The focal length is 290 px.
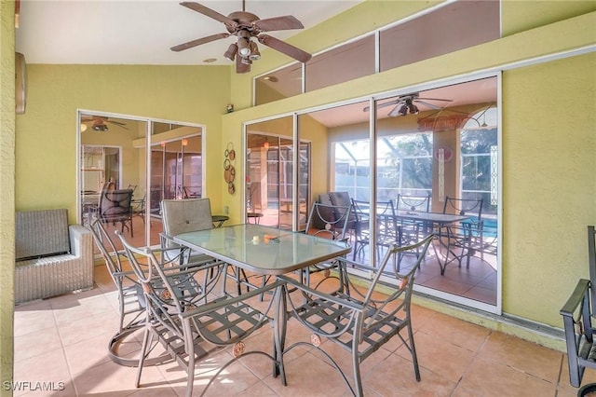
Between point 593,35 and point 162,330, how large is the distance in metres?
3.54

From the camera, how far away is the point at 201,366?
80.0 inches

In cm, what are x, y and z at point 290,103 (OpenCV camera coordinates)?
(-11, -133, 416)

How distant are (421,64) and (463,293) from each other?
7.42 feet

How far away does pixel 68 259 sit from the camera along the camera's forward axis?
3.20 metres

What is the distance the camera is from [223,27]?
12.0 ft

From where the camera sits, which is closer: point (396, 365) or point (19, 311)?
point (396, 365)

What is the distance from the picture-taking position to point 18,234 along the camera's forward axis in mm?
3205

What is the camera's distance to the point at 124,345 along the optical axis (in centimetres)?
225

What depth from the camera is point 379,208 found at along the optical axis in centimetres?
363

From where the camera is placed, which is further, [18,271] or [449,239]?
[449,239]

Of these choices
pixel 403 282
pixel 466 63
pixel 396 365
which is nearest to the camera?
pixel 403 282

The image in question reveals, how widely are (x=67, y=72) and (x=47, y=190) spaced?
1.51m

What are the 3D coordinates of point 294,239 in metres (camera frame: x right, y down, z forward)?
(-0.03, 0.35, 2.46)

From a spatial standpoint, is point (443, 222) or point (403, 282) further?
point (443, 222)

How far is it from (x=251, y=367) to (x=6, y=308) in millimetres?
1424

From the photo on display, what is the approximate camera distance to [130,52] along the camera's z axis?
3.83 m

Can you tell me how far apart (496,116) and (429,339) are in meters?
1.98

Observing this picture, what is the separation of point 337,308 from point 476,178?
2.09 m

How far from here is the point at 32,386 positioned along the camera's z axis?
1.81 meters

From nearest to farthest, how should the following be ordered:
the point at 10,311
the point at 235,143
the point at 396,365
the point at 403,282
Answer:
1. the point at 10,311
2. the point at 403,282
3. the point at 396,365
4. the point at 235,143

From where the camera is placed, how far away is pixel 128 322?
8.52 ft

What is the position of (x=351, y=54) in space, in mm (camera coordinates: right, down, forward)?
(670, -1801, 3688)
